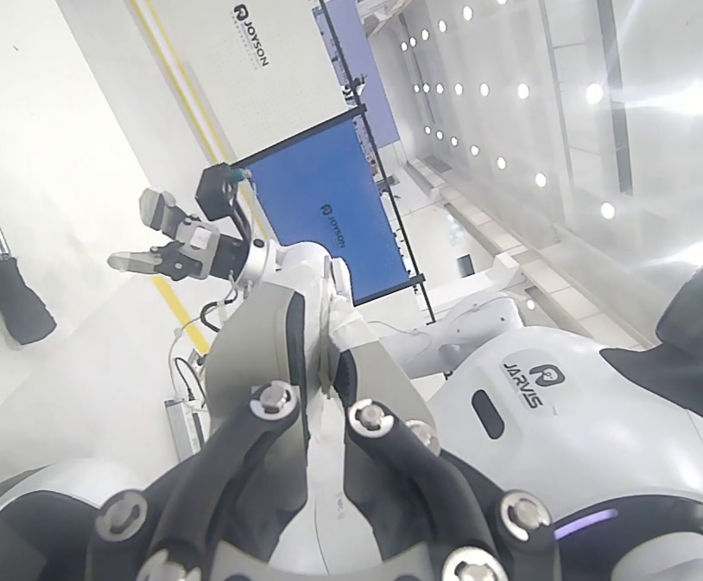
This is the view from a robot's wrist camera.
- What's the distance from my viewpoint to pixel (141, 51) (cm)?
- 261.8cm
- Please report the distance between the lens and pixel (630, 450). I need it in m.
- 0.383m
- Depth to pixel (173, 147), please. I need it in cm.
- 261.3cm
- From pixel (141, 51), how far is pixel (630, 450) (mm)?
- 3250mm
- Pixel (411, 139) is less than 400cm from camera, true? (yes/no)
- no
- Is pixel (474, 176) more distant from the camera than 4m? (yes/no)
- yes
